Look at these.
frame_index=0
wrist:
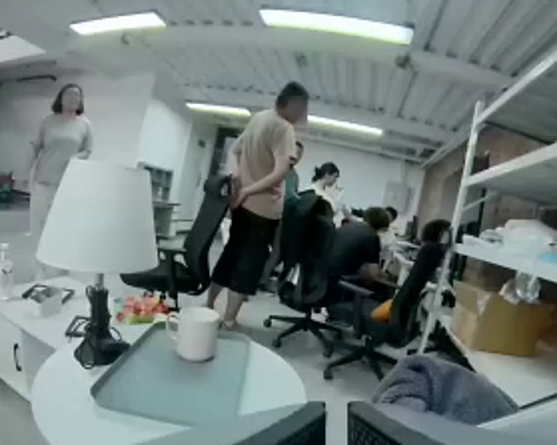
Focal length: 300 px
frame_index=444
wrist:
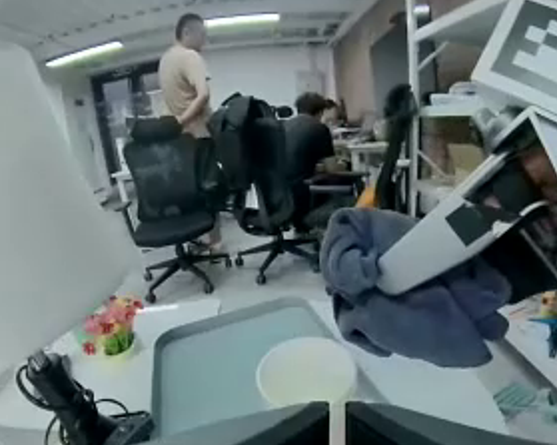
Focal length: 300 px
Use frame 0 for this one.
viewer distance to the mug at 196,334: 0.6 metres
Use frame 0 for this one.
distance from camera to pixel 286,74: 4.0 metres
